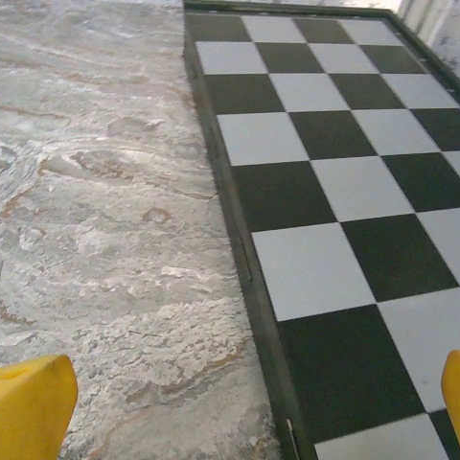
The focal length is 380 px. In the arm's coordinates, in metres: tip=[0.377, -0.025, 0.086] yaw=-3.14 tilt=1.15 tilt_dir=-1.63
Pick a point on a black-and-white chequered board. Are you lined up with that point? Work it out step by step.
Black-and-white chequered board: pixel (370, 192)
Going straight down, the gripper lands at: (237, 434)
Gap right in the image ≈ 0.058 m
Gap up in the image ≈ 0.097 m
Image right, in the arm's axes = (cos(yaw), sin(yaw)) = (cos(-3.14), sin(-3.14)) = (-1.000, -0.002)
Image up, in the arm's axes = (-sin(yaw), cos(yaw)) = (0.002, -1.000)
Move = gap right × image right + gap up × image up = 0.058 × (-1.000, -0.002) + 0.097 × (0.002, -1.000) = (-0.058, -0.097) m
Target = tip + move = (0.377, -0.025) + (-0.058, -0.097) = (0.319, -0.122) m
Distance to move = √((-0.058)² + (-0.097)²) = 0.113 m
Lined up (within 0.02 m)? 0.113 ≥ 0.02, so no
